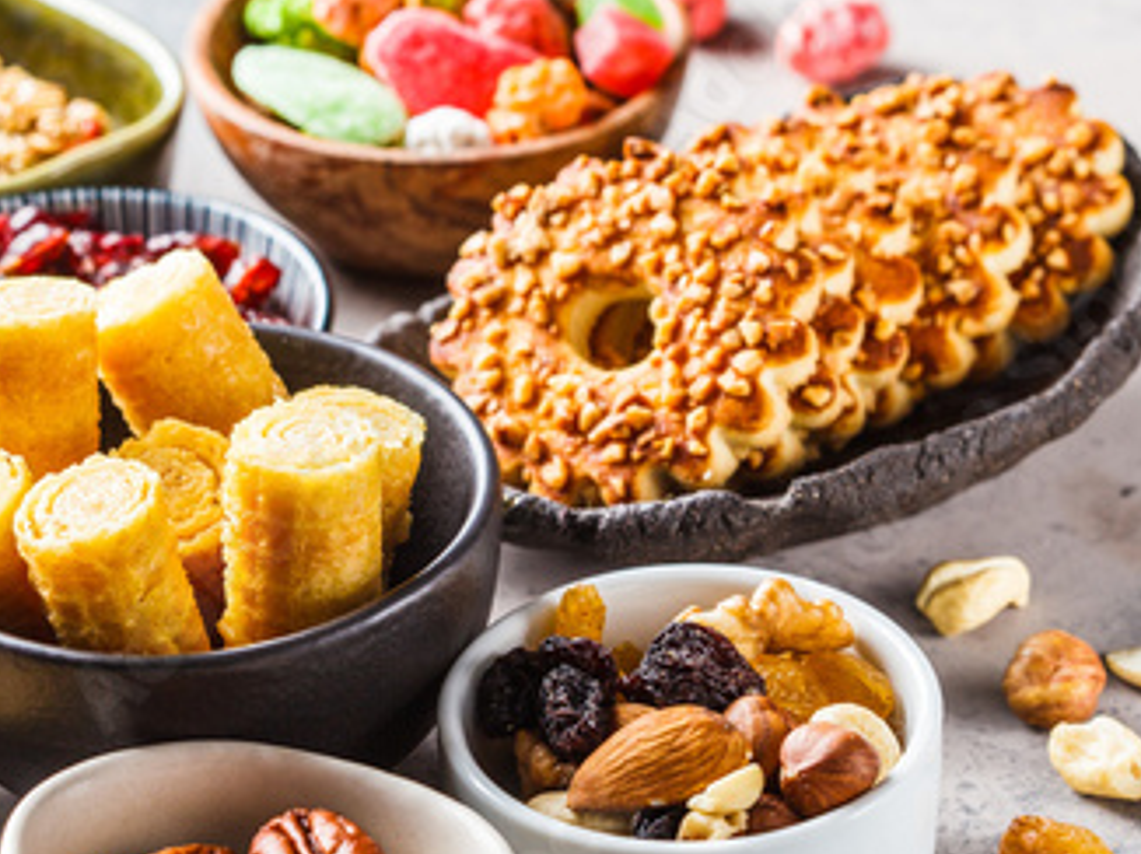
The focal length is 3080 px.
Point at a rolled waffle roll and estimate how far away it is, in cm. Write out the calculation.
Position in the image: (299, 523)
Opposite edges: (278, 635), (313, 411)
Size in the image = sqrt((313 - 278)^2 + (635 - 411)^2) = 227 px
Actual size ≈ 4.4 cm
Depth = focal length * actual size / size in the image = 3080 * 4.4 / 227 = 59.7 cm
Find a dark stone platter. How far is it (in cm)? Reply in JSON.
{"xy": [901, 449], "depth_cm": 67.8}
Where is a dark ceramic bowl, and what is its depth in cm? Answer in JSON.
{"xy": [243, 684], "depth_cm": 58.0}
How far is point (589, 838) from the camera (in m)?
0.566
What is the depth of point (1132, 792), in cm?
63.4
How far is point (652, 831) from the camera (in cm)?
57.1
